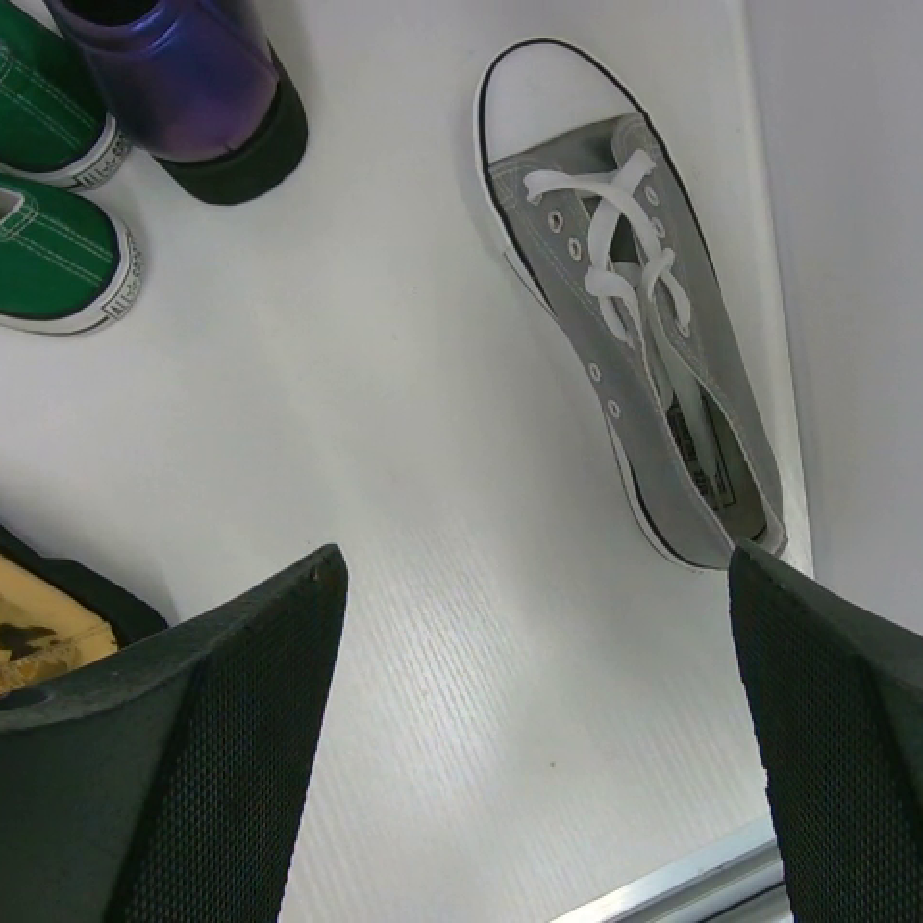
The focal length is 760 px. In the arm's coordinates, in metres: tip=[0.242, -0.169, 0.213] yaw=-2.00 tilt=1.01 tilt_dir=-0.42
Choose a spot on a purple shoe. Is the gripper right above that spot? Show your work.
Purple shoe: at (189, 75)
Spot straight below the gripper: (544, 562)
Error right in the image ≈ -0.135 m
Error up in the image ≈ 0.188 m
Image right, in the arm's axes = (cos(yaw), sin(yaw)) = (cos(-2.00), sin(-2.00)) = (-0.416, -0.909)
Image up, in the arm's axes = (-sin(yaw), cos(yaw)) = (0.909, -0.416)
Move = error right * image right + error up * image up = -0.135 * (-0.416, -0.909) + 0.188 * (0.909, -0.416) = (0.227, 0.045) m
New position = tip + move = (0.242, -0.169) + (0.227, 0.045) = (0.469, -0.124) m
Length of the move = sqrt(0.227^2 + 0.045^2) = 0.231 m
Lined up (within 0.02 m)? 0.231 >= 0.02, so no
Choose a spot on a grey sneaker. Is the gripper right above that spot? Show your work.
Grey sneaker: at (598, 231)
Spot straight below the gripper: (544, 562)
Error right in the image ≈ 0.023 m
Error up in the image ≈ 0.124 m
Image right, in the arm's axes = (cos(yaw), sin(yaw)) = (cos(-2.00), sin(-2.00)) = (-0.416, -0.909)
Image up, in the arm's axes = (-sin(yaw), cos(yaw)) = (0.909, -0.416)
Move = error right * image right + error up * image up = 0.023 * (-0.416, -0.909) + 0.124 * (0.909, -0.416) = (0.103, -0.072) m
New position = tip + move = (0.242, -0.169) + (0.103, -0.072) = (0.345, -0.241) m
Length of the move = sqrt(0.103^2 + (-0.072)^2) = 0.126 m
Lined up (within 0.02 m)? 0.126 >= 0.02, so no
